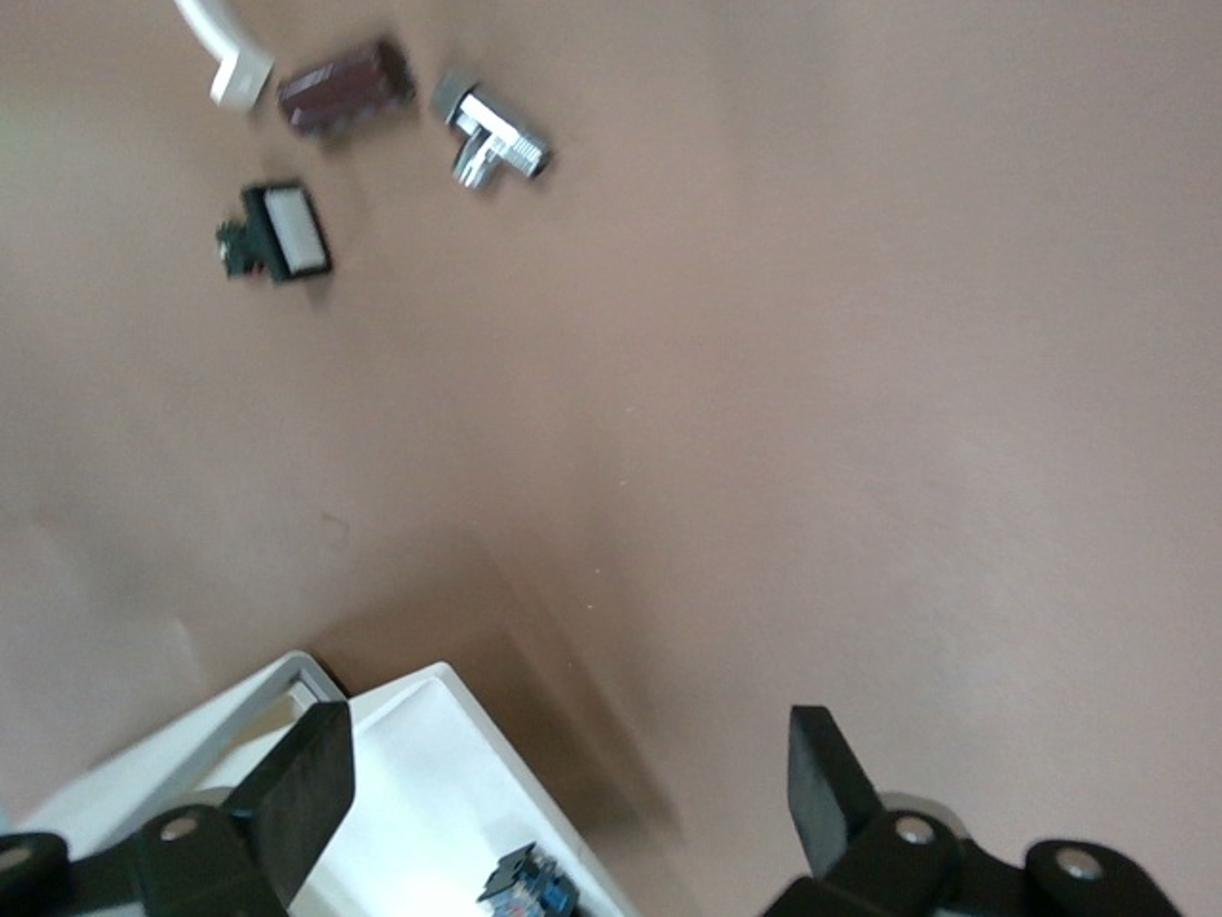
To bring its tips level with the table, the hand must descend 23.8 centimeters.
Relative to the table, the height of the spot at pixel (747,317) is 0.0 centimeters.
